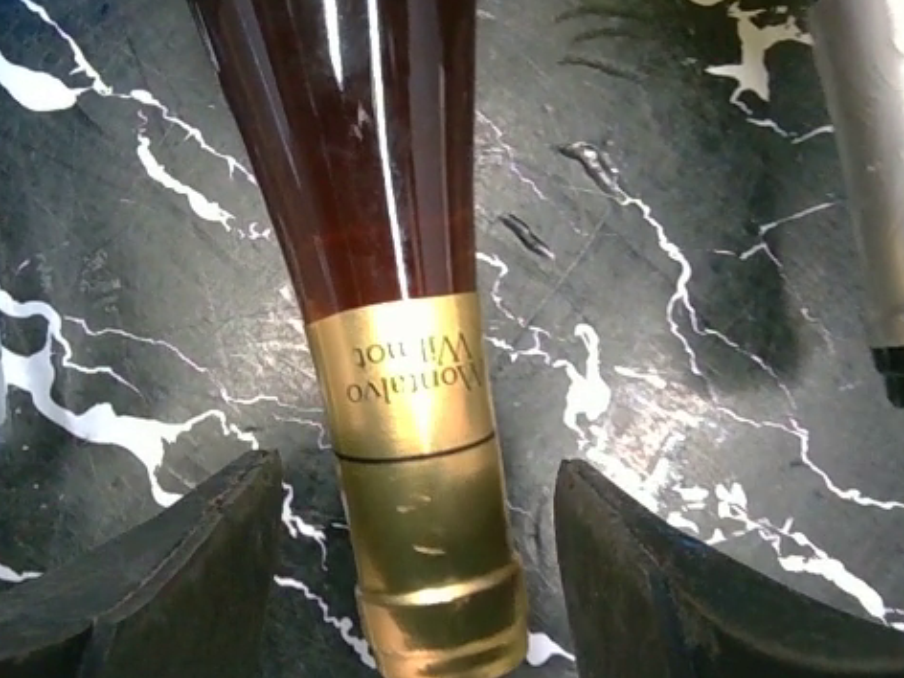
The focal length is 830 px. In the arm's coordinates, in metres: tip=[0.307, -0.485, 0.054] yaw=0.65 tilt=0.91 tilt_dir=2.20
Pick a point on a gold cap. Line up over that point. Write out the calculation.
Gold cap: pixel (426, 560)
Spot straight below the gripper: (414, 474)
Error right in the picture ≈ 0.002 m
Error up in the picture ≈ -0.011 m
Picture right, in the arm's axes = (cos(yaw), sin(yaw)) = (cos(0.65), sin(0.65)) = (0.796, 0.605)
Picture up, in the arm's axes = (-sin(yaw), cos(yaw)) = (-0.605, 0.796)
Move = error right × picture right + error up × picture up = 0.002 × (0.796, 0.605) + (-0.011) × (-0.605, 0.796) = (0.008, -0.008) m
Goal = tip + move = (0.307, -0.485) + (0.008, -0.008) = (0.315, -0.493) m
Length of the move = √(0.008² + (-0.008)²) = 0.011 m
Lined up before moving (within 0.02 m)? 0.011 < 0.02, so yes
